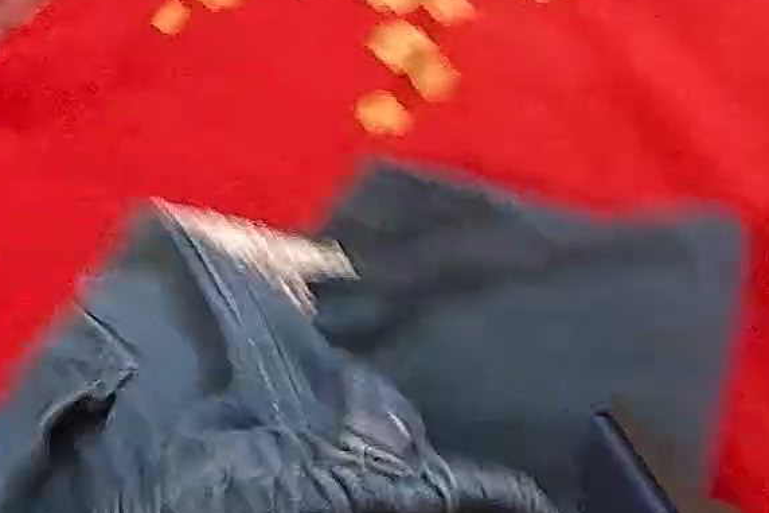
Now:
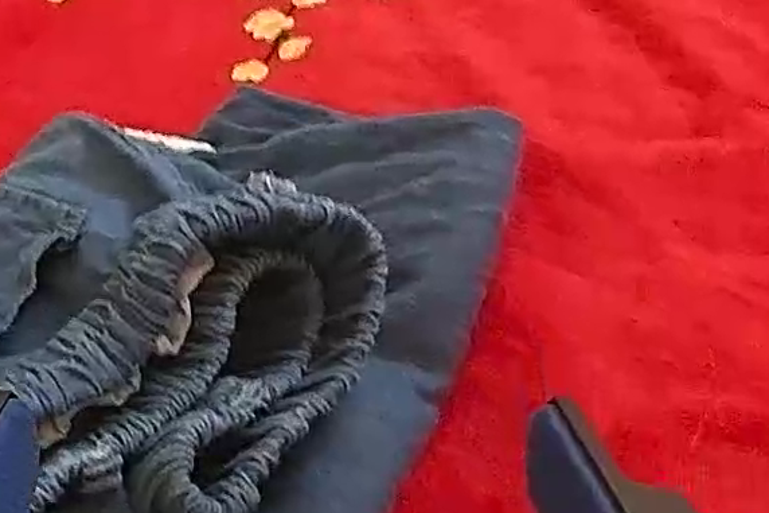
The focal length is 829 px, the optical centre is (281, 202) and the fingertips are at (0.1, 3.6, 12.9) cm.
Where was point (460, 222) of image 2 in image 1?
[669, 387]
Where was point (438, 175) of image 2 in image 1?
[639, 319]
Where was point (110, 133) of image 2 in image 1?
[189, 247]
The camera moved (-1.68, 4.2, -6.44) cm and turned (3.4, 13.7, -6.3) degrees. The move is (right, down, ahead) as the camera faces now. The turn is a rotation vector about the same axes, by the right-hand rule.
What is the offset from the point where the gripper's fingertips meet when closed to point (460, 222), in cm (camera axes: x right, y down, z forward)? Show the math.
Same point in image 1: (669, 387)
Lens distortion: noticeable, but triangulation still works here
Without the rotation = (669, 387) rotated by (-3.4, -13.7, 6.3) degrees = (429, 452)
Parallax in y = 452 - 222 = 230 px
Pixels from centre = 452 - 202 = 250 px
Depth = (focal length · move down - pixels from centre · move ahead) / parallax = (829 · 4.2 - 250 · (-6.44)) / 230 = (3481.8 - (-1610)) / 230 = 5091.8 / 230 = 22.1 cm
Right of the camera = (x - centre x) · depth / focal length = (460 - 281) · 22.1 / 829 = 4.8 cm
Down from the camera = (y - centre y) · depth / focal length = (222 - 202) · 22.1 / 829 = 0.5 cm
Offset = (right, down, depth) - fingertips = (4.8, 0.5, 22.1) - (0.1, 3.6, 12.9) = (4.7, -3.1, 9.2) cm
Would closing now pinch that exact spot? no
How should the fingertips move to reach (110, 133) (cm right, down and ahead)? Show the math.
Same point in image 1: (189, 247)
Lens distortion: small
Without the rotation = (189, 247) rotated by (-3.4, -13.7, 6.3) degrees = (-30, 278)
Parallax in y = 278 - 133 = 145 px
Pixels from centre = 278 - 202 = 76 px
Depth = (focal length · move down - pixels from centre · move ahead) / parallax = (829 · 4.2 - 76 · (-6.44)) / 145 = (3481.8 - (-489.44)) / 145 = 3971.24 / 145 = 27.4 cm
Right of the camera = (x - centre x) · depth / focal length = (110 - 281) · 27.4 / 829 = -5.7 cm
Down from the camera = (y - centre y) · depth / focal length = (133 - 202) · 27.4 / 829 = -2.3 cm
Offset = (right, down, depth) - fingertips = (-5.7, -2.3, 27.4) - (0.1, 3.6, 12.9) = (-5.8, -5.9, 14.5) cm
Would closing now pinch that exact spot? no
